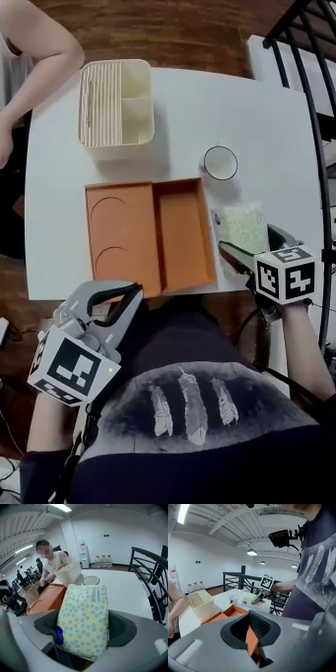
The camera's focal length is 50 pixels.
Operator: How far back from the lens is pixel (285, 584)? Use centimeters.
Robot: Looks like 30.7 cm.
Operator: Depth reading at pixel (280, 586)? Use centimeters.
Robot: About 30.1 cm.
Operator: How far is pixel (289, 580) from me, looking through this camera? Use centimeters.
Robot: About 418.9 cm.
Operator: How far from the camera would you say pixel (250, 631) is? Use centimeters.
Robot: Maybe 22.4 cm.
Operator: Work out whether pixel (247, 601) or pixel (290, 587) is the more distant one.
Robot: Pixel (247, 601), I'd say.
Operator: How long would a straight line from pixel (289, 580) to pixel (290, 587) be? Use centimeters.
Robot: 518.8 cm
